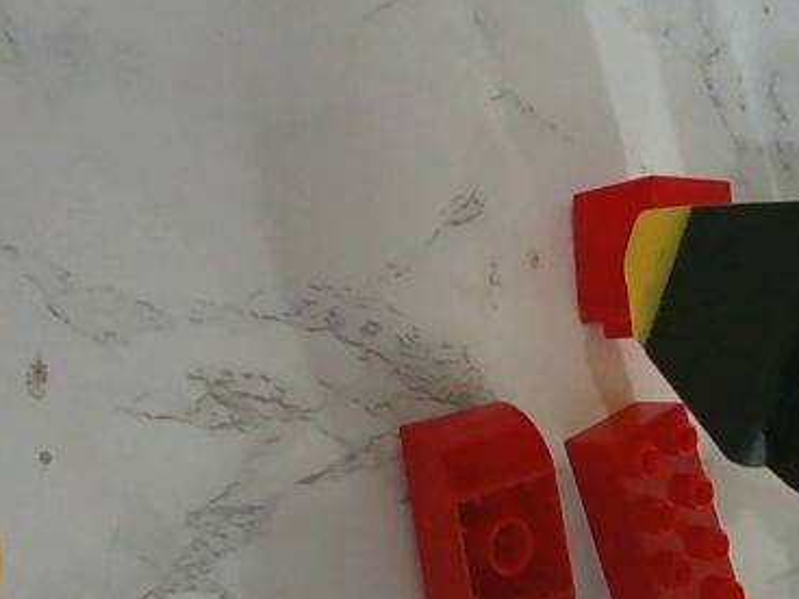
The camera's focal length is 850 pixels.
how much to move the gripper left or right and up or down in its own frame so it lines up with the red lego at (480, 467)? Right by 0.014 metres, then down by 0.068 metres
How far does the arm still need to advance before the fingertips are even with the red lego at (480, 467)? 0.084 metres
